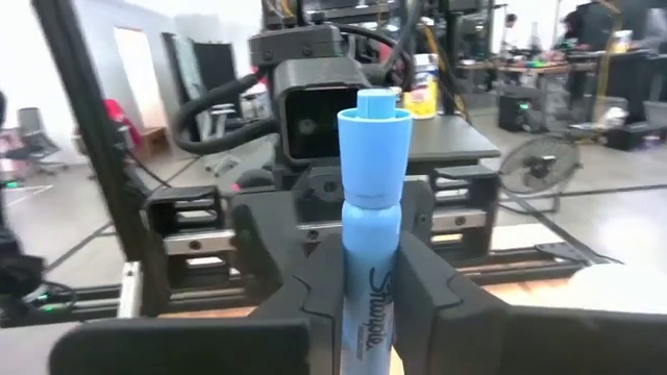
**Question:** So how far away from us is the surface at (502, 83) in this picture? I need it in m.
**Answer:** 5.081

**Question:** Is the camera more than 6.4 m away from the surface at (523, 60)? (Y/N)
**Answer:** N

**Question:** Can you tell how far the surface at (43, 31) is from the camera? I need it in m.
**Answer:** 0.421

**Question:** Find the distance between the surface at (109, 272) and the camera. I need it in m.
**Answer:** 2.293

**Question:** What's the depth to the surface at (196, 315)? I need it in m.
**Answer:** 0.565

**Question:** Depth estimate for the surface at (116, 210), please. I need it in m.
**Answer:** 0.504

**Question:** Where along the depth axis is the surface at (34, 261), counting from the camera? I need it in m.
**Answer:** 0.579

